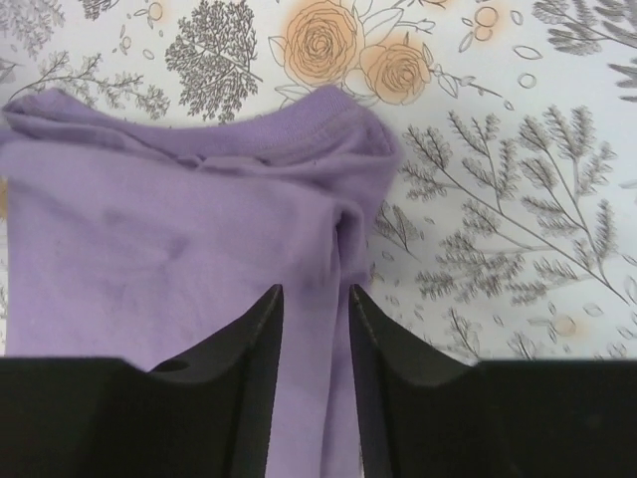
Relative to my fingertips, how far to the side is the purple cloth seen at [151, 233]? (in cm) left by 9.0 cm
